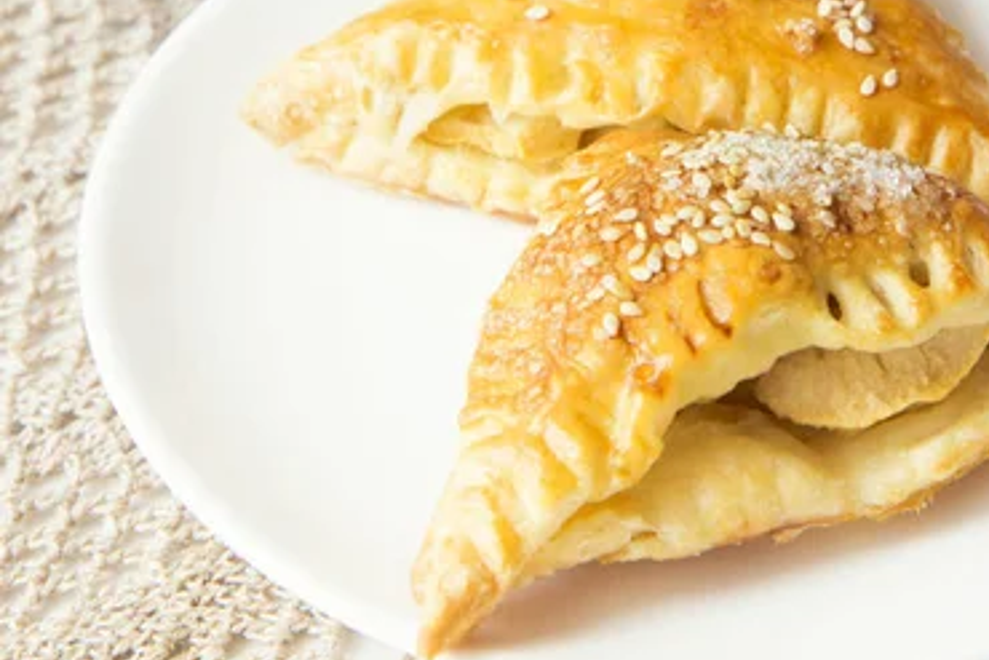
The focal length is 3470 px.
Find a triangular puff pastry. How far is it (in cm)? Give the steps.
Position in the image: (656, 49)
Endpoints: (255, 97), (960, 41)
Apparent size = √((960 - 255)² + (97 - 41)²) = 707 px
Real size ≈ 11.0 cm
Distance = focal length × real size / apparent size = 3470 × 11.0 / 707 = 54.0 cm
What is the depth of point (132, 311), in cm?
51.9
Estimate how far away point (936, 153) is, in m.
0.53
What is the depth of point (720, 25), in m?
0.54
